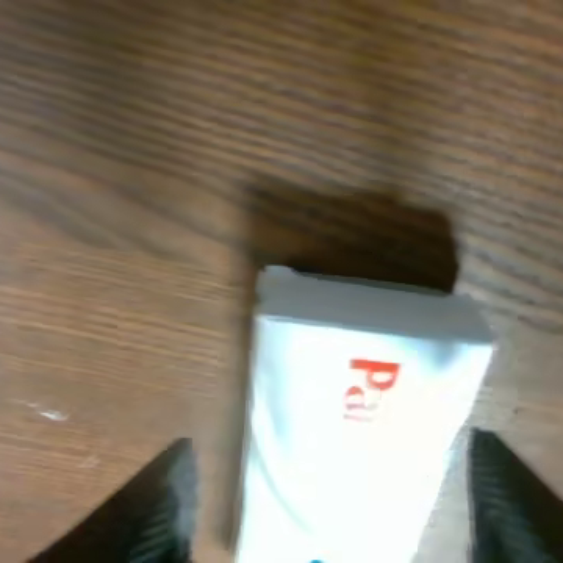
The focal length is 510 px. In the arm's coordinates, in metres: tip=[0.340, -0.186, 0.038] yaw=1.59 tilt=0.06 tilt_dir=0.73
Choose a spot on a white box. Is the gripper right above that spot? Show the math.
White box: pixel (363, 408)
Spot straight below the gripper: (309, 403)
Gap right in the image ≈ 0.012 m
Gap up in the image ≈ -0.002 m
Image right, in the arm's axes = (cos(yaw), sin(yaw)) = (cos(1.59), sin(1.59)) = (-0.019, 1.000)
Image up, in the arm's axes = (-sin(yaw), cos(yaw)) = (-1.000, -0.019)
Move = gap right * image right + gap up * image up = 0.012 * (-0.019, 1.000) + (-0.002) * (-1.000, -0.019) = (0.002, 0.012) m
Goal = tip + move = (0.340, -0.186) + (0.002, 0.012) = (0.342, -0.174) m
Distance to move = sqrt(0.002^2 + 0.012^2) = 0.012 m
Lined up (within 0.02 m)? 0.012 < 0.02, so yes
